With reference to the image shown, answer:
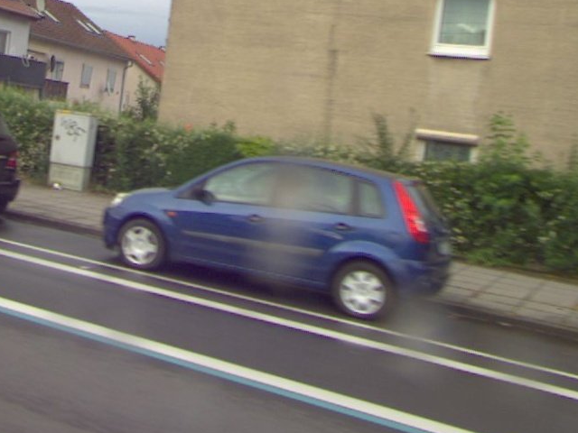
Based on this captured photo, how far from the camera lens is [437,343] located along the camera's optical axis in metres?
8.73

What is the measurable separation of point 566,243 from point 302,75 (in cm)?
659

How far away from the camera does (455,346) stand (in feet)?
28.8

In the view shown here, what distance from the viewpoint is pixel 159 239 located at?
384 inches

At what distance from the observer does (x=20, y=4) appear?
41975 mm

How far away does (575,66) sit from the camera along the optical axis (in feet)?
54.0

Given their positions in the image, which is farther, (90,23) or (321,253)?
(90,23)

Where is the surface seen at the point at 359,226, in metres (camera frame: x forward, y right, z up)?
(9.09, 0.66, -0.08)

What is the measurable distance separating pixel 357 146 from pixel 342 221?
899 cm

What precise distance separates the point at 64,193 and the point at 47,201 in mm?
1452

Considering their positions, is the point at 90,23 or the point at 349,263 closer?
the point at 349,263

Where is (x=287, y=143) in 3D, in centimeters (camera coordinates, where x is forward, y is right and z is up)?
(1859, -6, 145)

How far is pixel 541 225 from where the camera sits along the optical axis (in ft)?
45.4

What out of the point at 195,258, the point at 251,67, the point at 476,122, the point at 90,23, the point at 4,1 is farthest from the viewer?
the point at 90,23

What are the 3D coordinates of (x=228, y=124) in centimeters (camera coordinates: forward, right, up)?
(1766, -121, 176)

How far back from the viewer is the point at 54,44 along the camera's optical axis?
155 feet

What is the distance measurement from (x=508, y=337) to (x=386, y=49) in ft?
29.7

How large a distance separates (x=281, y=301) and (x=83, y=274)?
208cm

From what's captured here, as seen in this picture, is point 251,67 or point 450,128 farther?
point 251,67

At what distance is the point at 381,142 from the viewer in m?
14.8

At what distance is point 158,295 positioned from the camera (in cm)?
874

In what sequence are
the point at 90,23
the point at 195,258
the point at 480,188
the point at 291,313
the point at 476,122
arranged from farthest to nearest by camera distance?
the point at 90,23, the point at 476,122, the point at 480,188, the point at 195,258, the point at 291,313

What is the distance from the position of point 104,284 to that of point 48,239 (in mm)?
3059
